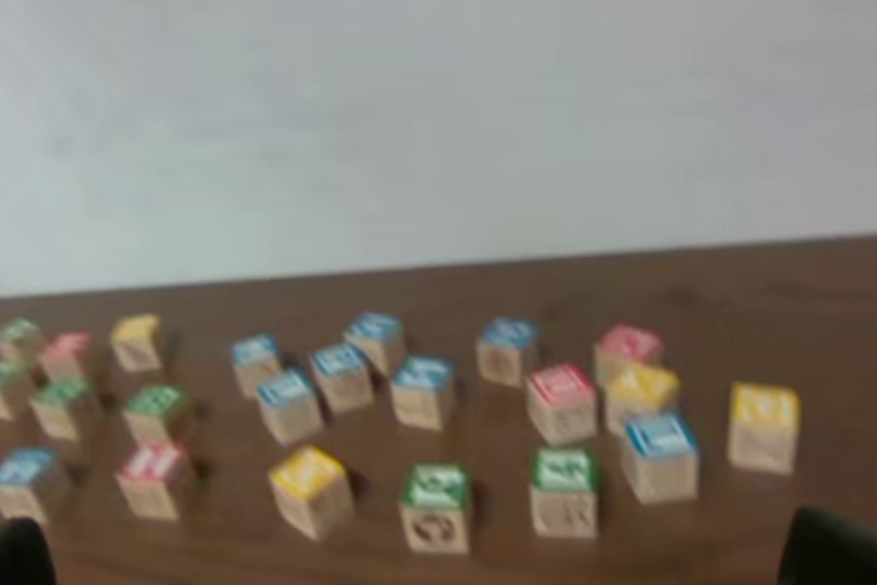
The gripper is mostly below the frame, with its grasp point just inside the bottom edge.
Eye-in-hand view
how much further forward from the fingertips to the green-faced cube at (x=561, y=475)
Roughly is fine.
About 22cm.
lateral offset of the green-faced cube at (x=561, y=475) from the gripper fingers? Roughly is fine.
Right by 8cm.
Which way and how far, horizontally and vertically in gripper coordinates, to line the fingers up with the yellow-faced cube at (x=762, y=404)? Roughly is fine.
Right by 18cm, down by 12cm.
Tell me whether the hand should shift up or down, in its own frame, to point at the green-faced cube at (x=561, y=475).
Down.
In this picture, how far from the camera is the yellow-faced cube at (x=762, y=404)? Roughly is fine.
About 37cm.
